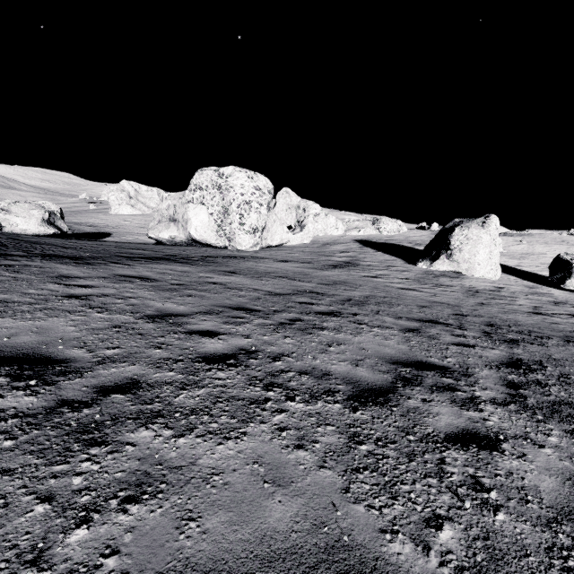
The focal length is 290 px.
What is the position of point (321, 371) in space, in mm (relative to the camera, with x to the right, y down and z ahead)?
(511, 1254, 4246)

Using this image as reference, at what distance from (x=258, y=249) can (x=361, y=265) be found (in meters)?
10.7

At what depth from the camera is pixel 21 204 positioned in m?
22.2

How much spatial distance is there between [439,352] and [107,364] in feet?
19.2

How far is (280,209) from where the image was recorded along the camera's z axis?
157 ft

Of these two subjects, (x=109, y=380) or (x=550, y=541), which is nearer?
(x=550, y=541)

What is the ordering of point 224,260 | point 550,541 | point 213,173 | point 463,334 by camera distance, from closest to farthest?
point 550,541 < point 463,334 < point 224,260 < point 213,173

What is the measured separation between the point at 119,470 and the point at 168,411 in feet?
2.46

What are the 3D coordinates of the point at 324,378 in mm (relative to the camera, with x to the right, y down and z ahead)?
(527, 1289, 4062)

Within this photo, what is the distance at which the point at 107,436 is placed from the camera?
8.02 feet

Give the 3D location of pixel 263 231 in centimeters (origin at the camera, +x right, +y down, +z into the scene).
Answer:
(-229, -532, 2770)

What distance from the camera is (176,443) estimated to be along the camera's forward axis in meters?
2.47

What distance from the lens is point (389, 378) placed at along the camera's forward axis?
14.2 ft

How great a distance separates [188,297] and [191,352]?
336cm

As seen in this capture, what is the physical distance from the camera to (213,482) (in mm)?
2154

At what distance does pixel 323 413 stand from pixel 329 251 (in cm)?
2746

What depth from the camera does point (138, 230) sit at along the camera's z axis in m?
47.7

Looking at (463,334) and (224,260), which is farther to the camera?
(224,260)

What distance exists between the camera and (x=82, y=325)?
468 centimetres

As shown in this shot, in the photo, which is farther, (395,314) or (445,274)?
(445,274)

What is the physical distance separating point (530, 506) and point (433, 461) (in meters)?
0.73

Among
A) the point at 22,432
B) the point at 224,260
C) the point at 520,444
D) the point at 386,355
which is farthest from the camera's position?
the point at 224,260

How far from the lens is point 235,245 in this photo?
2605cm
